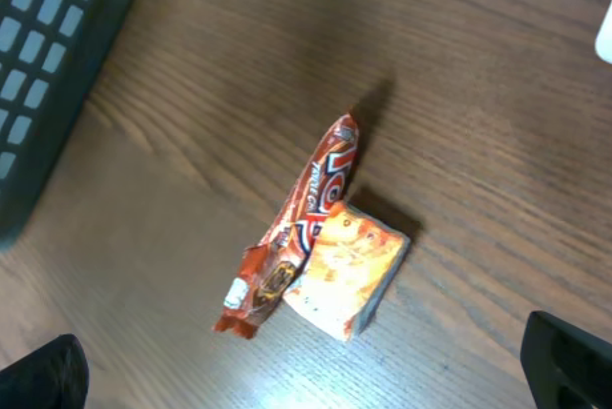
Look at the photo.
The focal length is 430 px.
lateral correction for the red packet at <273, 259>:
left
